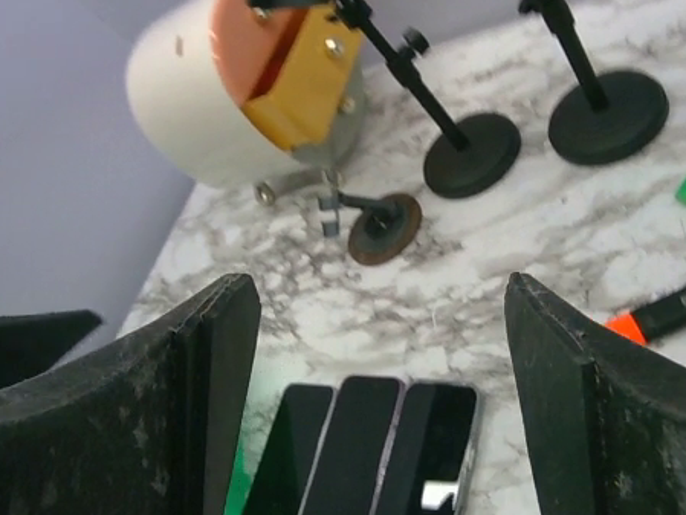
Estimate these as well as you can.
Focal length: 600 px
From the camera's view, does the dark phone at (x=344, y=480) add to the count of things on the gripper's right side?
A. no
B. yes
A. no
Should a stitched panorama frame go on the right or left edge to reveal more space on the side of the gripper opposite the dark phone?
A. left
B. right
B. right
